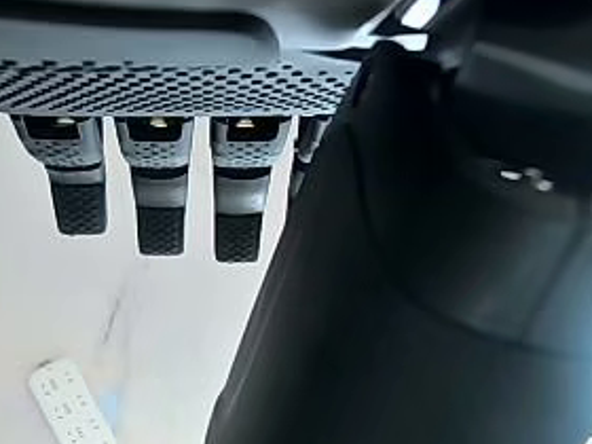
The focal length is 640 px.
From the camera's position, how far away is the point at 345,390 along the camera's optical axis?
0.212ft

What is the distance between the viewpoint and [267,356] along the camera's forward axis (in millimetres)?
72

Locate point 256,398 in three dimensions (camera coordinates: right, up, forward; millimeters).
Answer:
(-5, -20, 73)

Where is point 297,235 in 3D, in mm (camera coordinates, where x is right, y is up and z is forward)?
(0, -1, 68)

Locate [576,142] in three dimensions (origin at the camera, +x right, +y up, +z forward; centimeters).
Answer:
(2.3, 0.7, 5.8)

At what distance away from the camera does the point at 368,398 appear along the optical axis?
0.06m

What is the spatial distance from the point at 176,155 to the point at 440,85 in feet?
0.35

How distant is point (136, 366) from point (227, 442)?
2.745 feet

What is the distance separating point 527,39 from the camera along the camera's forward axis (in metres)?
0.06

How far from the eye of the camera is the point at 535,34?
56 millimetres

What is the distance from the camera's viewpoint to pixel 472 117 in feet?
0.19

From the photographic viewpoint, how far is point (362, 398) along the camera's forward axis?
0.06 meters

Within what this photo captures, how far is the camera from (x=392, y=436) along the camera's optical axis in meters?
0.07

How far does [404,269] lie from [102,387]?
86.4 centimetres

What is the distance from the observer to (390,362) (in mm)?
62

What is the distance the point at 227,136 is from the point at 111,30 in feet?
0.27

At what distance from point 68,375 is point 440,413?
0.84 meters

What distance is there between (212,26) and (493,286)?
3.4 cm
